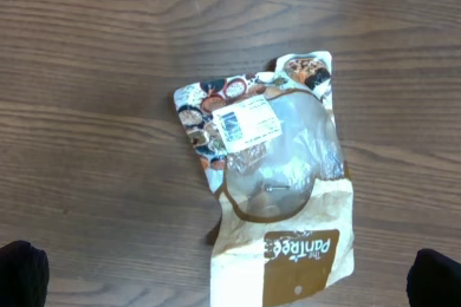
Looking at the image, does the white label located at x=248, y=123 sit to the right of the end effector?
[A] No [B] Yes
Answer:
[B] Yes
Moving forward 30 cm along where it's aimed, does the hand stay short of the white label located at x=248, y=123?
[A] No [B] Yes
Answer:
[A] No
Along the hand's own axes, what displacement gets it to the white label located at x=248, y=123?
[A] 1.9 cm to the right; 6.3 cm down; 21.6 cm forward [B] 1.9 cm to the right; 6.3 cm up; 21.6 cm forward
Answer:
[A] 1.9 cm to the right; 6.3 cm down; 21.6 cm forward
